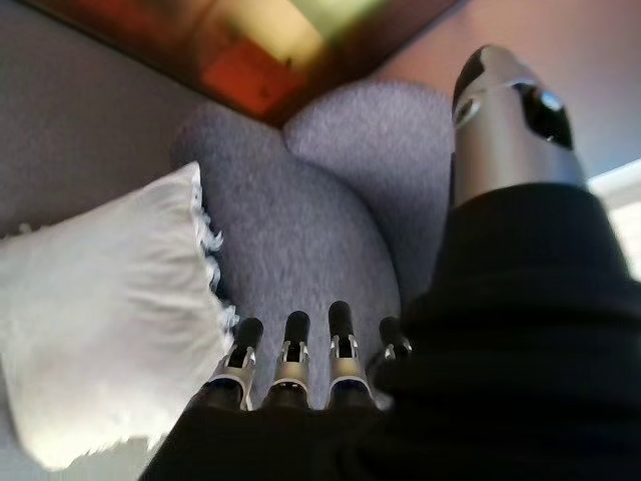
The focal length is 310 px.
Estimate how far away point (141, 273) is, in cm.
40.2
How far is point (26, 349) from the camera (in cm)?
41.2
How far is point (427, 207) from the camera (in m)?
0.883
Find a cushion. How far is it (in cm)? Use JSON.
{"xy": [100, 310], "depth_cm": 38.8}
